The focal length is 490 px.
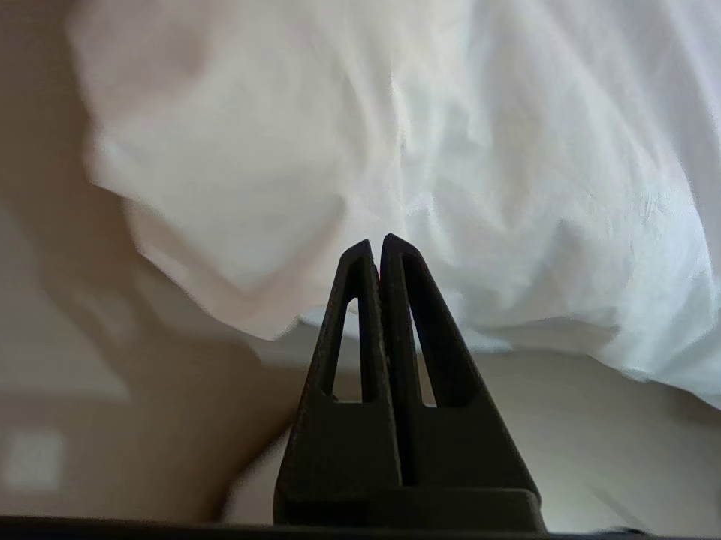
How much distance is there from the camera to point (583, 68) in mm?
400

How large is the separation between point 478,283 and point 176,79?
0.886ft

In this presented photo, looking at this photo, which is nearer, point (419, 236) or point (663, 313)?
point (419, 236)

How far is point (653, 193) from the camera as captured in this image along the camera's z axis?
16.73 inches

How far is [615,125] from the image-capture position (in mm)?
405

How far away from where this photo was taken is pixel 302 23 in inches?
12.04

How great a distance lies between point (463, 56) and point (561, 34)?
12.1 cm

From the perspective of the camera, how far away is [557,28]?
16.81 inches

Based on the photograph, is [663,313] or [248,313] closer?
[248,313]

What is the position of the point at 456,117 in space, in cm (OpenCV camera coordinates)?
(6.9, -11.1, 36.1)

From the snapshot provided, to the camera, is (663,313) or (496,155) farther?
(663,313)

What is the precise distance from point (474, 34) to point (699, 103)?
0.830ft

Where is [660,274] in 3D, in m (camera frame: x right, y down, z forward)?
(0.272, 0.005, 0.458)

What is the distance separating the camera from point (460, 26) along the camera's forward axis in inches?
14.39

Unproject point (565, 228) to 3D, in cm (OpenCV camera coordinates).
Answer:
(16.7, -3.4, 41.1)

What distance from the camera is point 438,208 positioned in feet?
1.199

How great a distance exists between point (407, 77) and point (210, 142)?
13.3cm

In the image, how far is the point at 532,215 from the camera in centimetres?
39.6

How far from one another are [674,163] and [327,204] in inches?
13.47

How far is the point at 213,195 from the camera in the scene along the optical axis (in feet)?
0.960

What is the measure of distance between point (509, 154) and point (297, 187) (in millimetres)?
173
